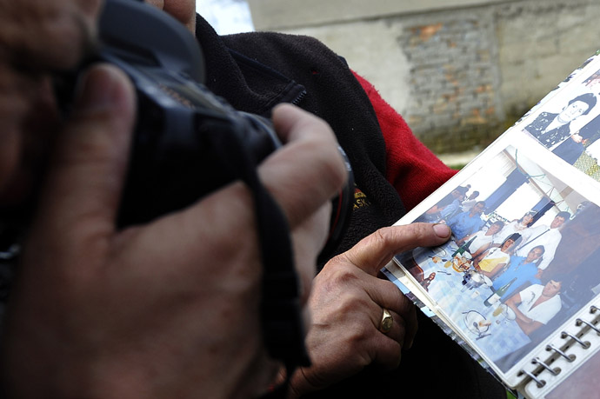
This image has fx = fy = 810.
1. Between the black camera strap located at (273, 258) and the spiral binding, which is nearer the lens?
the black camera strap
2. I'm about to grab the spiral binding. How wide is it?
0.8 in
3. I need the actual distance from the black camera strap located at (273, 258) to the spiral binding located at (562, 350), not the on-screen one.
11.7 in
